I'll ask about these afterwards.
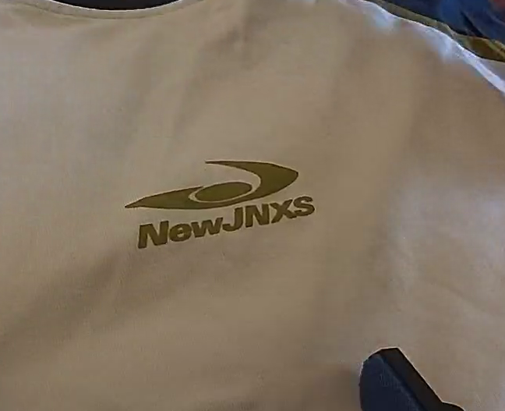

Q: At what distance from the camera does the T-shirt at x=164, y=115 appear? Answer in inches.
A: around 6.0 in
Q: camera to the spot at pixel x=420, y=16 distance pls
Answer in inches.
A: around 9.9 in
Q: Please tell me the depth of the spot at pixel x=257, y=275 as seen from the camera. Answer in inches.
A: around 5.0 in
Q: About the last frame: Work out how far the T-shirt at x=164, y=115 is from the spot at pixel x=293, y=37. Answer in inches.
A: around 3.0 in
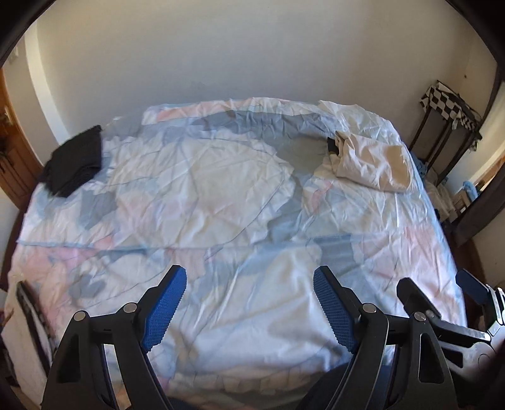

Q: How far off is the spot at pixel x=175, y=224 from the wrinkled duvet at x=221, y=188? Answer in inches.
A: around 5.4 in
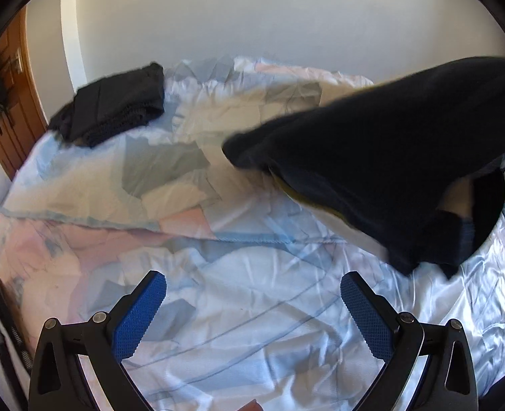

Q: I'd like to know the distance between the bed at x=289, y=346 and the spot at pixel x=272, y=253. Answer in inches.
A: around 4.1 in
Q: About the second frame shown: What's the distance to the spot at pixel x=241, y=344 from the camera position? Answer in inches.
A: around 11.2 in
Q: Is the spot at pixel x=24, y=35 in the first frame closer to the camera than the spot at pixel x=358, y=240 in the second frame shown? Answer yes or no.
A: yes
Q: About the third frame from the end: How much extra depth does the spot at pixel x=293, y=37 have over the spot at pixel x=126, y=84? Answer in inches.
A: around 1.6 in
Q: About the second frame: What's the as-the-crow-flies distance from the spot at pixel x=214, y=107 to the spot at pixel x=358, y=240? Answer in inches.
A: around 21.9 in
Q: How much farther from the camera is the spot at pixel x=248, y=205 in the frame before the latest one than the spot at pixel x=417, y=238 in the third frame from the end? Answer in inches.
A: 11.6 in
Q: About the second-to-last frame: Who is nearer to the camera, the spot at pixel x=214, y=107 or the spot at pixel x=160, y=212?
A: the spot at pixel x=160, y=212
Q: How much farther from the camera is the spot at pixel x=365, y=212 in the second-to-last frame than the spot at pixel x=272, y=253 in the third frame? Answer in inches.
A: 8.3 in
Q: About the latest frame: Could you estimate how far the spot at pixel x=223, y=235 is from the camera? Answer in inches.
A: around 9.1 in
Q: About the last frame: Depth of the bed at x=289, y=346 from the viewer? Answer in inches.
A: around 6.5 in
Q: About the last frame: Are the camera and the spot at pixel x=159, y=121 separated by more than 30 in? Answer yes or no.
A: no
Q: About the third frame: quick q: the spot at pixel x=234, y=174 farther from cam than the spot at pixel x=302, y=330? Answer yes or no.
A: yes
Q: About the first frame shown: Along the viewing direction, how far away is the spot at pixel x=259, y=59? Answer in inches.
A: around 7.2 in
